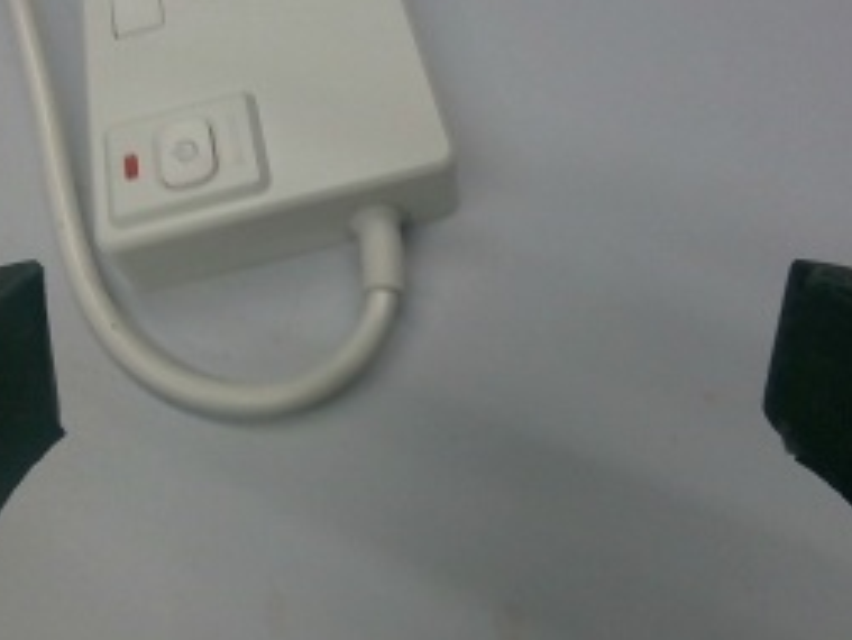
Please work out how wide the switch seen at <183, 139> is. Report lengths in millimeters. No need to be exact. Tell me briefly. Looks like 13 mm.
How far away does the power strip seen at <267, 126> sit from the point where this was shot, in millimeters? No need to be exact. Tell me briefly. It's roughly 175 mm from the lens.
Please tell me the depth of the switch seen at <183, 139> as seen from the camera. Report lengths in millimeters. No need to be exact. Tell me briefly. 174 mm from the camera.
